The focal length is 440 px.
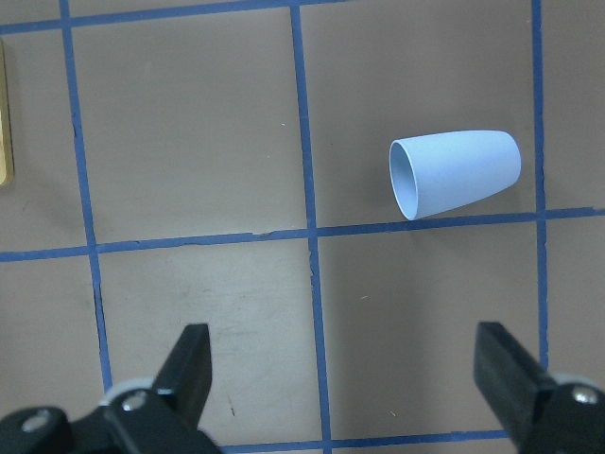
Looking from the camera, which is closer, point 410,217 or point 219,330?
point 410,217

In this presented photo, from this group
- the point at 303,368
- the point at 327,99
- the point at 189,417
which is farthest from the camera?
the point at 303,368

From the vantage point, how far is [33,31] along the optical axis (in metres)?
0.458

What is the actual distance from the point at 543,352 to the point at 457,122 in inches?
10.37

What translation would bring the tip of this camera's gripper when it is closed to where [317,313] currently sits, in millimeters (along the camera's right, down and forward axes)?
(-4, 57, 320)

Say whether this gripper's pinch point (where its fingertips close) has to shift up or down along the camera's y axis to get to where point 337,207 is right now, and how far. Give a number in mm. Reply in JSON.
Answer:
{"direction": "up", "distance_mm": 58}

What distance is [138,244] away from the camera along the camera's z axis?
1.567ft

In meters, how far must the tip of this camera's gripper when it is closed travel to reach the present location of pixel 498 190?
0.316

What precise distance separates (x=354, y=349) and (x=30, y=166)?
401mm

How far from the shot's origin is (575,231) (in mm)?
462

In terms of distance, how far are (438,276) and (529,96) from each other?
20.7 centimetres

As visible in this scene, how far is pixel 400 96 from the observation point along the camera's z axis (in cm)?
45.4

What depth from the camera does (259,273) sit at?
1.564 ft

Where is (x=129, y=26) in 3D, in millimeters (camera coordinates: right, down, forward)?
(-186, -206, 454)

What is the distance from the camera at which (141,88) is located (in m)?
0.461

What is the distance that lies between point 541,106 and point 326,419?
1.324 feet

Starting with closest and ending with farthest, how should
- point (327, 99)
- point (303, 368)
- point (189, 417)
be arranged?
point (189, 417) → point (327, 99) → point (303, 368)

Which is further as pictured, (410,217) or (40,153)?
(40,153)

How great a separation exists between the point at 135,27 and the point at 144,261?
0.244 m

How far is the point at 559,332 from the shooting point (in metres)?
0.473

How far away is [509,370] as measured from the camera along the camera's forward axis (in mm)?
118

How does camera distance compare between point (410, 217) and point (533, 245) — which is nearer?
point (410, 217)

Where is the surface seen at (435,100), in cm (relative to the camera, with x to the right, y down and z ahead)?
(12.8, -12.8, 45.4)

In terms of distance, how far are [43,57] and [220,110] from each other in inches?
7.66

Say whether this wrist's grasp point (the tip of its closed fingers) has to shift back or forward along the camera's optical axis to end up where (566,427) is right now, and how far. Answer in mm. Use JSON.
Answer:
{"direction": "back", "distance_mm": 73}

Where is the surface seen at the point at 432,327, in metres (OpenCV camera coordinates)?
(0.132, 0.110, 0.477)

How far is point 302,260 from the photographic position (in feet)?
1.554
